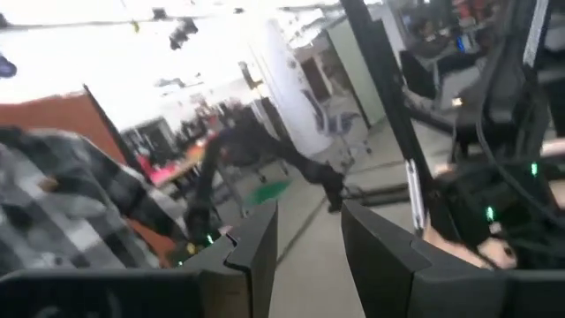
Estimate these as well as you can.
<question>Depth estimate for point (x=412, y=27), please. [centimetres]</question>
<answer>414.5</answer>
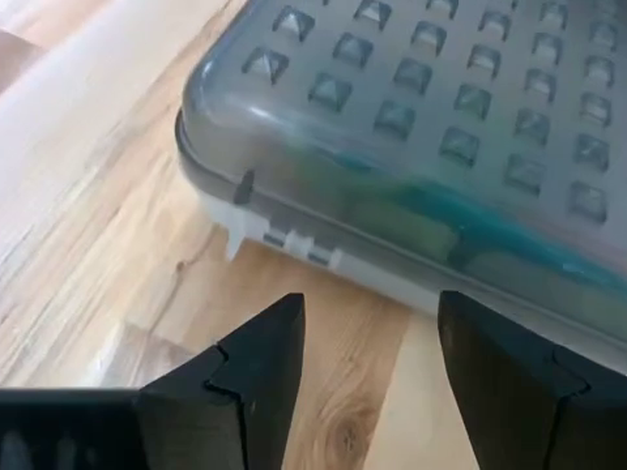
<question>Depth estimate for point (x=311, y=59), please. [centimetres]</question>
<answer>10.2</answer>
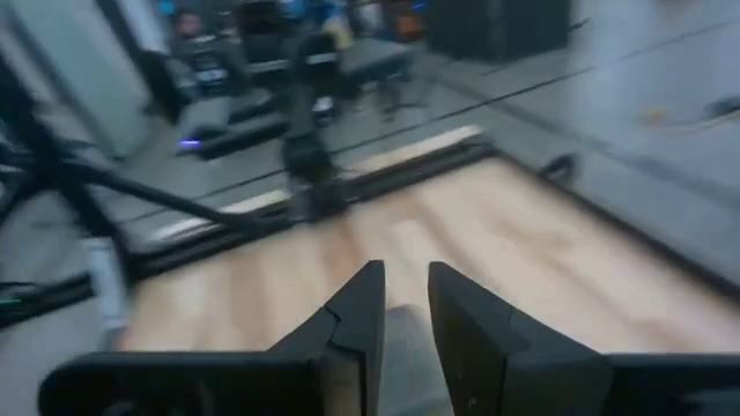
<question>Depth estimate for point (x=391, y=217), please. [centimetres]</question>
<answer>67.3</answer>
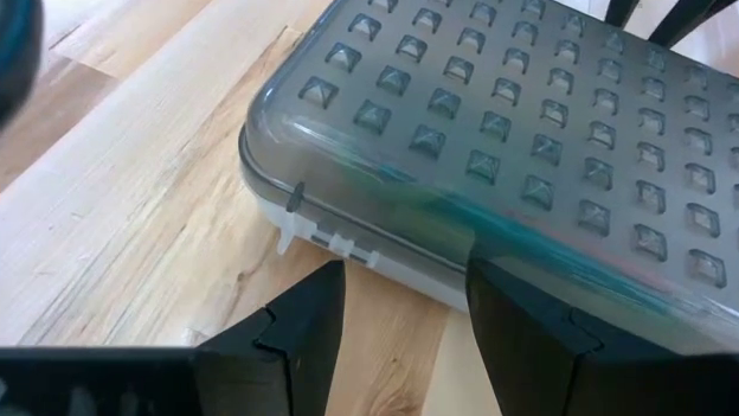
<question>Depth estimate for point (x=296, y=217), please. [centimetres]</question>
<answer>11.4</answer>
